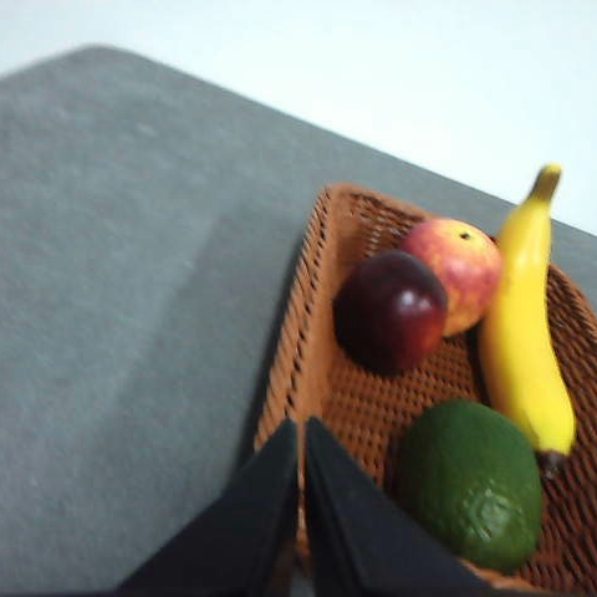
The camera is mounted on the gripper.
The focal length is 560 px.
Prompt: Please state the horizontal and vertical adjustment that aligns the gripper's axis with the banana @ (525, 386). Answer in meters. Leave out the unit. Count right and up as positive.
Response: [0.121, -0.082]

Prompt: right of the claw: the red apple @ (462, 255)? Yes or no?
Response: yes

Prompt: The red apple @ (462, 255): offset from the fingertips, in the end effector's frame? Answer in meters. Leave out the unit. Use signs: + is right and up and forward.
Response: [0.095, -0.023, 0.221]

